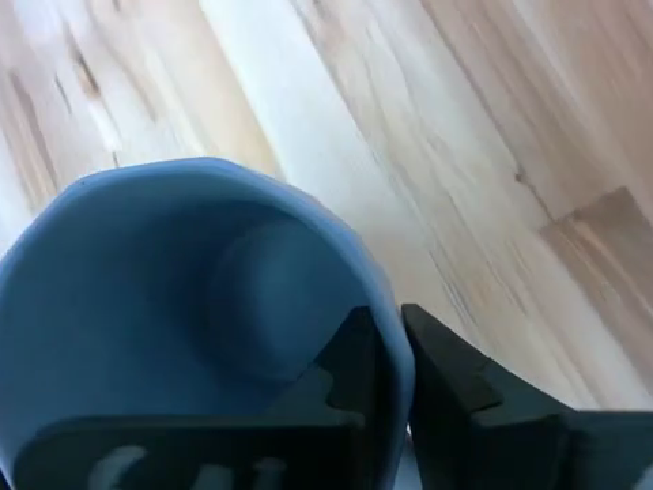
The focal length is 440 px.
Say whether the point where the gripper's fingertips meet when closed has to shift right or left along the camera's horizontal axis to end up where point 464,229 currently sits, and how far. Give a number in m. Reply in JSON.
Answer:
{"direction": "right", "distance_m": 0.048}

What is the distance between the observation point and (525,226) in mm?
190

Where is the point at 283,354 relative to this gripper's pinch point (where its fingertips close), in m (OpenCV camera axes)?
(-0.029, 0.017, 0.041)

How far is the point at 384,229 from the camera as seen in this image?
0.209m

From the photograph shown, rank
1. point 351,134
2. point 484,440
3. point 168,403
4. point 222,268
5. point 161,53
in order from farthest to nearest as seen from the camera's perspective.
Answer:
point 161,53 → point 351,134 → point 222,268 → point 168,403 → point 484,440

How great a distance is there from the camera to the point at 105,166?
25.8 centimetres

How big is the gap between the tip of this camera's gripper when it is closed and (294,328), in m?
0.047

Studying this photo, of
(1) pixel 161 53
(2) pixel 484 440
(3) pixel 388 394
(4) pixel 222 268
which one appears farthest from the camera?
(1) pixel 161 53

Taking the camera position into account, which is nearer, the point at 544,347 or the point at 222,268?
the point at 222,268

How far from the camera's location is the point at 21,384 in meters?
0.100

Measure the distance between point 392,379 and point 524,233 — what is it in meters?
0.137

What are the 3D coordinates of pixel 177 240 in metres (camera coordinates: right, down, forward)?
(-0.045, -0.001, 0.134)

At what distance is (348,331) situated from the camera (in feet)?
0.292

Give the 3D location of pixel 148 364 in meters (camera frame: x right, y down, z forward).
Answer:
(-0.053, 0.036, 0.134)

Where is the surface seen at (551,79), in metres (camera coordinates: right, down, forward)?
(0.099, -0.073, 0.189)

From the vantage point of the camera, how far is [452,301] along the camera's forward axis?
0.650ft

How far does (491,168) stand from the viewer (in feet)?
0.640

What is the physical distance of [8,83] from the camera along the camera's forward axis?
0.281 meters

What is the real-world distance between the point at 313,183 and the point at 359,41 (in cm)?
7.3

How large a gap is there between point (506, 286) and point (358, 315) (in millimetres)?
116

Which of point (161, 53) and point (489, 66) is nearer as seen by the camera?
point (489, 66)

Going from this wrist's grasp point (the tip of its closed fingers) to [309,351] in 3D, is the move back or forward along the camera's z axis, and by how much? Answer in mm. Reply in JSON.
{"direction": "forward", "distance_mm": 38}

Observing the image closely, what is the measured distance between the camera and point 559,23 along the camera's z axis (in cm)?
18.9

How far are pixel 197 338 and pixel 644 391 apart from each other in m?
0.178

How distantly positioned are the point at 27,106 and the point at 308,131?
0.184 m

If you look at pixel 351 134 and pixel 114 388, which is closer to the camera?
pixel 114 388

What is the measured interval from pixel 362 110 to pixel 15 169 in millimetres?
219
